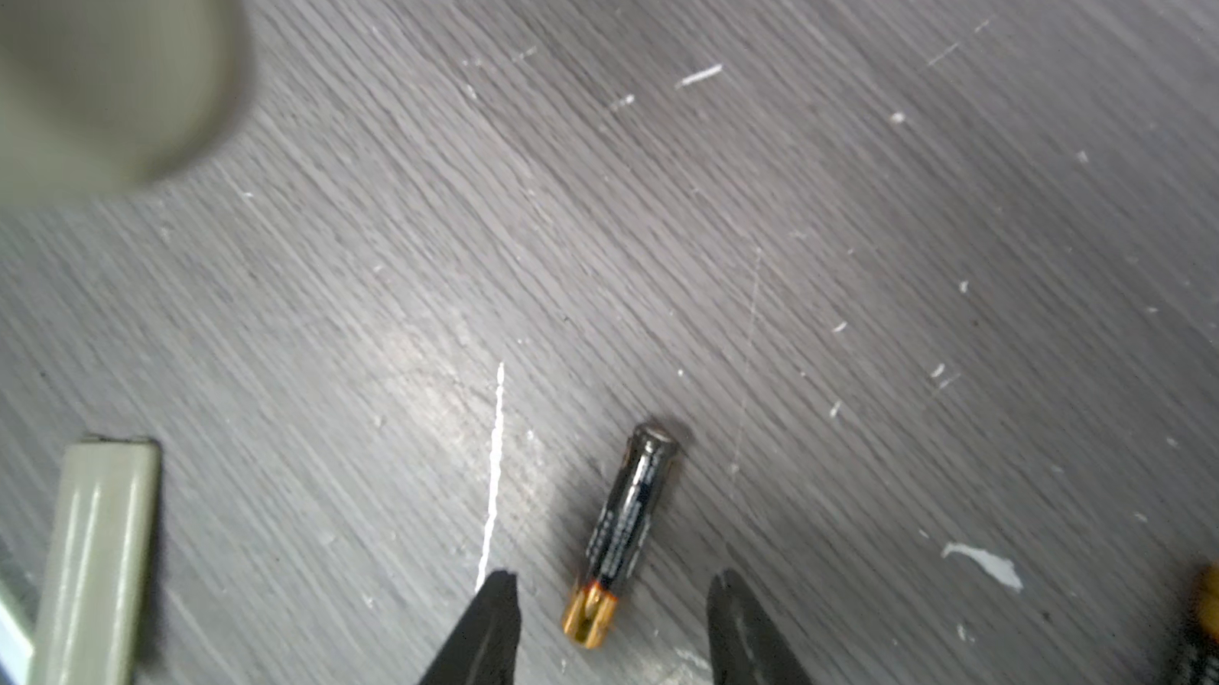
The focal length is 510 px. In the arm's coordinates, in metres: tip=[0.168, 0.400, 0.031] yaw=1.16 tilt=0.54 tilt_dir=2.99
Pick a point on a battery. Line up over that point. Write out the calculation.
Battery: pixel (651, 452)
Where the gripper would land: (618, 568)
Error right in the picture ≈ 0.007 m
Error up in the picture ≈ 0.023 m
Picture right, in the arm's axes = (cos(yaw), sin(yaw)) = (cos(1.16), sin(1.16)) = (0.399, 0.917)
Picture up, in the arm's axes = (-sin(yaw), cos(yaw)) = (-0.917, 0.399)
Move = error right · picture right + error up · picture up = 0.007 · (0.399, 0.917) + 0.023 · (-0.917, 0.399) = (-0.018, 0.016) m
Goal = tip + move = (0.168, 0.400) + (-0.018, 0.016) = (0.150, 0.416) m
Length of the move = √((-0.018)² + 0.016²) = 0.024 m
Lined up already (within 0.02 m)? 0.024 ≥ 0.02, so no
